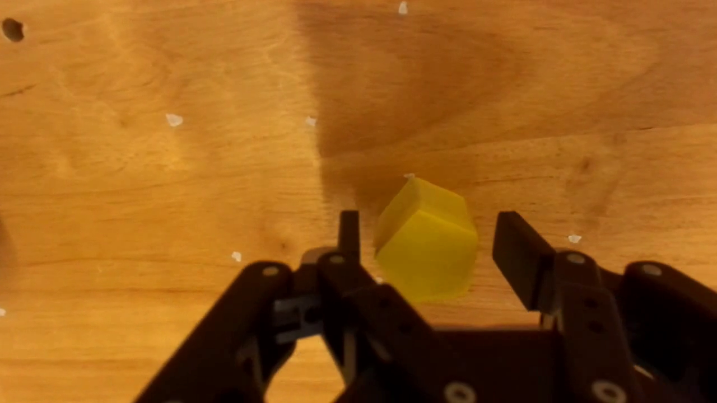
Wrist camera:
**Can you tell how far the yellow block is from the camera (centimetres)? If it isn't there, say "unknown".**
~14.8 cm.

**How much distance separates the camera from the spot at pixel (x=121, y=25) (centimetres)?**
~17.4 cm.

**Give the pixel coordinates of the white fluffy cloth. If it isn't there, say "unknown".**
unknown

